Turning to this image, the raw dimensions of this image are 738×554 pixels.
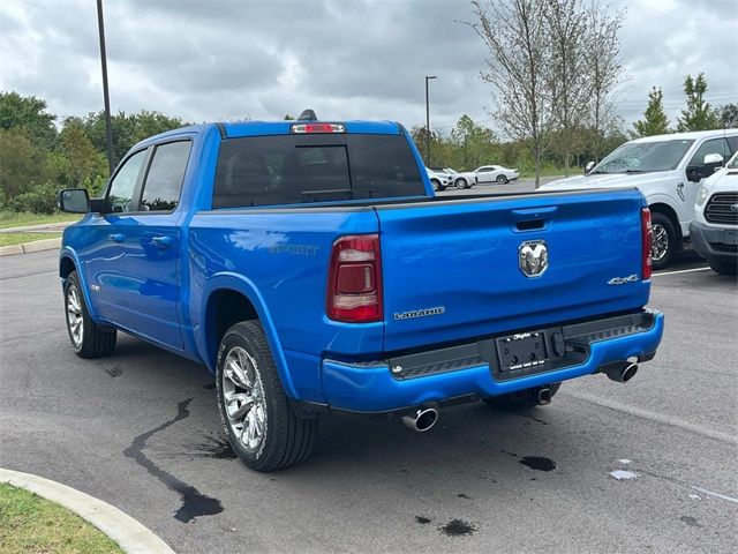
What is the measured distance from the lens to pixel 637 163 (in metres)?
12.2

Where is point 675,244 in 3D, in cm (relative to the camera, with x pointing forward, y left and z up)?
(1161, -452, 49)

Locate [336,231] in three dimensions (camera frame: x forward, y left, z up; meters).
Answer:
(3.58, 0.15, 0.21)

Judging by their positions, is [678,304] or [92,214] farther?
[678,304]

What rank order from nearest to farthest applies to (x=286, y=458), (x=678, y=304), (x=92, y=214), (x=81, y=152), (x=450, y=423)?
(x=286, y=458)
(x=450, y=423)
(x=92, y=214)
(x=678, y=304)
(x=81, y=152)

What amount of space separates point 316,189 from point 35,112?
80417mm

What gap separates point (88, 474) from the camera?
4469mm

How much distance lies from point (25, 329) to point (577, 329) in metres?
6.97

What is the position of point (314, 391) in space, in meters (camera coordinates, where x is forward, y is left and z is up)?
(3.83, 0.27, -0.56)

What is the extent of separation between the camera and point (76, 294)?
7.43 m

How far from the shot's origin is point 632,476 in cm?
424

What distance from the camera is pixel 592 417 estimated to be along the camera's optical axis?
5.27 metres

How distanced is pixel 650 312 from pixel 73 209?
4.81 metres

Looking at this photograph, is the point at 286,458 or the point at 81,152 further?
the point at 81,152

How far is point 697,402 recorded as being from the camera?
548 cm

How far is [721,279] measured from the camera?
34.6 ft

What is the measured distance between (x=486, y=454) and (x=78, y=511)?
227 centimetres

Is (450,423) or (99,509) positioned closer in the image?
(99,509)

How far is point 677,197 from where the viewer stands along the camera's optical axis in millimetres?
11539

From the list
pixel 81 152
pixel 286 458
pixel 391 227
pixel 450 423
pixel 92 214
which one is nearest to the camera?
pixel 391 227

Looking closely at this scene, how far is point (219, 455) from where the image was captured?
4766 mm

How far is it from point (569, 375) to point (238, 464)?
1.97 metres

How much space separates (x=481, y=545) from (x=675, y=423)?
216 cm
